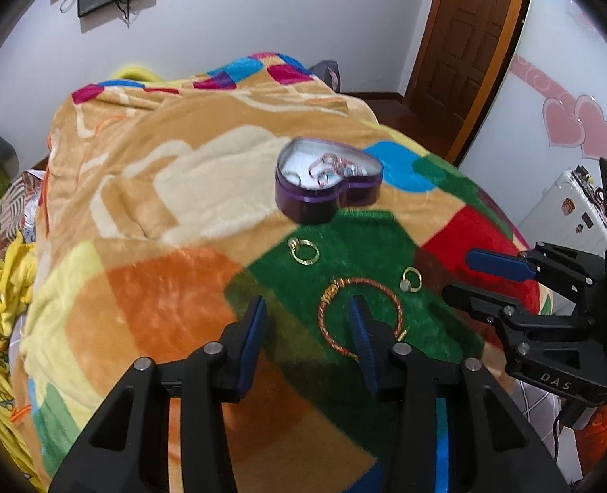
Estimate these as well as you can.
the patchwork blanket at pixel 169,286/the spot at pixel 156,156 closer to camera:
The patchwork blanket at pixel 169,286
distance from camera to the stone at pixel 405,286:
16.6 centimetres
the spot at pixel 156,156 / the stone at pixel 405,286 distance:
29.2 centimetres
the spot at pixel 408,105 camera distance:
174.5 centimetres
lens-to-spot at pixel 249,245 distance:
18.4 centimetres
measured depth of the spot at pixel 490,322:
10.4 centimetres
